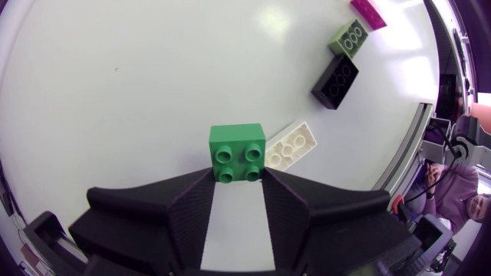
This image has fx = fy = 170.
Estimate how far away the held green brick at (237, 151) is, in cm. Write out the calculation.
Physical span ≈ 3.6 cm
Opposite edges: (236, 124), (239, 180)
Span in pixels = sqrt((239 - 236)^2 + (180 - 124)^2) = 56 px
Depth = focal length * physical span / span in pixels = 170 * 3.6 / 56 = 10.9 cm
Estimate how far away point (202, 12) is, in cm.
16.4
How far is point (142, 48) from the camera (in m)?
0.163
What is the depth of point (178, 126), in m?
0.179
